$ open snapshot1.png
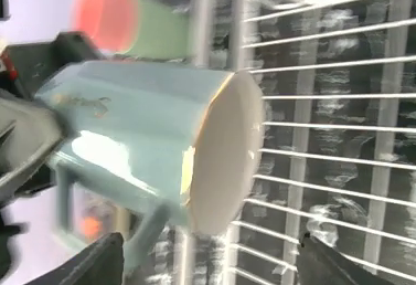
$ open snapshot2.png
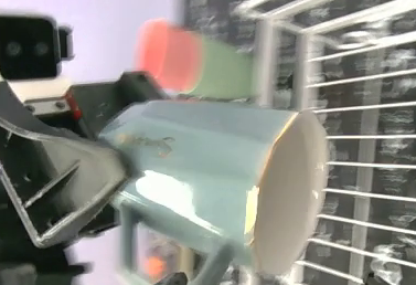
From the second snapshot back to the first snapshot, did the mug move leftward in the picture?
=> yes
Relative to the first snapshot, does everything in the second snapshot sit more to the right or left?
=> right
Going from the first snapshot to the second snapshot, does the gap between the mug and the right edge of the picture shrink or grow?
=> shrink
